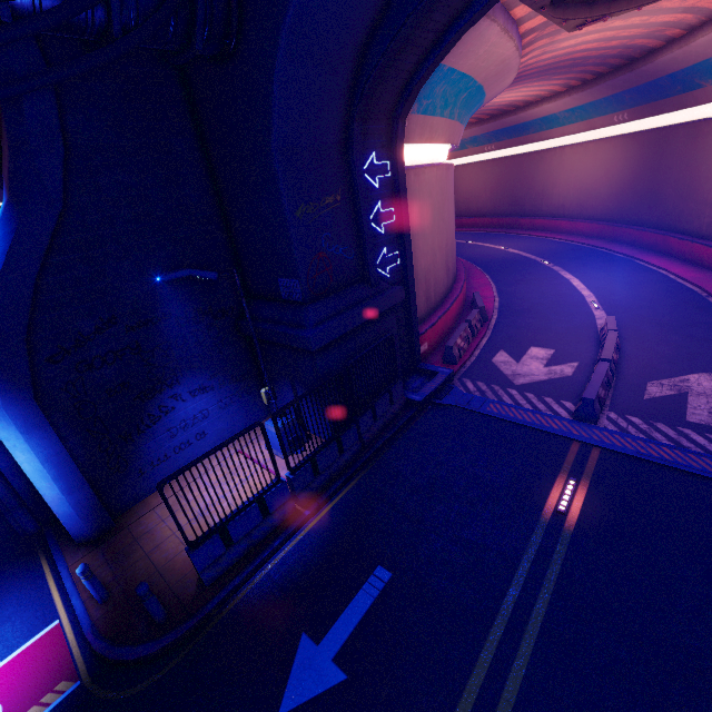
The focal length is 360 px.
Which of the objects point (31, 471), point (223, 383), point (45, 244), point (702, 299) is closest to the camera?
point (45, 244)

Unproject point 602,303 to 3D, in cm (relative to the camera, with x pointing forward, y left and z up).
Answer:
(1858, -1286, 276)

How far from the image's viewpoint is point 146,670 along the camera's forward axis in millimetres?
6641

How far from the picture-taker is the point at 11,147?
720 cm

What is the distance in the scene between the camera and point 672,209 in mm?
23594

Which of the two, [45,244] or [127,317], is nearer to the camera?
[45,244]

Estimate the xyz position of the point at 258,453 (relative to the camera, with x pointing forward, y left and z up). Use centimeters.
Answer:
(1155, 316, -316)

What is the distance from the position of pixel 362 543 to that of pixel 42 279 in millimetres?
9375

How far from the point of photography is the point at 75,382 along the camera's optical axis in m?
8.72

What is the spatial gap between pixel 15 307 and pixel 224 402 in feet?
19.0

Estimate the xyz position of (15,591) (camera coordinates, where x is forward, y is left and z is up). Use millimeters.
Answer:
(8586, 8224, -5675)

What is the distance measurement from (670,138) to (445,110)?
781 inches

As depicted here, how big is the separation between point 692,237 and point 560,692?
88.9 ft

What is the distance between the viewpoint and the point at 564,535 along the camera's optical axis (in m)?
7.71

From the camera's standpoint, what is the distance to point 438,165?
1591 cm

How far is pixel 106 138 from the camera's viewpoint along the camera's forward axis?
329 inches

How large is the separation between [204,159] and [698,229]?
27.6 m

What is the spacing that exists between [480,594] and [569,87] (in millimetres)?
35132

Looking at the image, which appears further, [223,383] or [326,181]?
[223,383]

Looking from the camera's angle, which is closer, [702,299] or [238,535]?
[238,535]

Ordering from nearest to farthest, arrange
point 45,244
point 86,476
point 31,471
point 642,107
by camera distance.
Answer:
1. point 45,244
2. point 31,471
3. point 86,476
4. point 642,107

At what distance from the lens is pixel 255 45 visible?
7410 mm

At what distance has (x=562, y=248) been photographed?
30.1 m
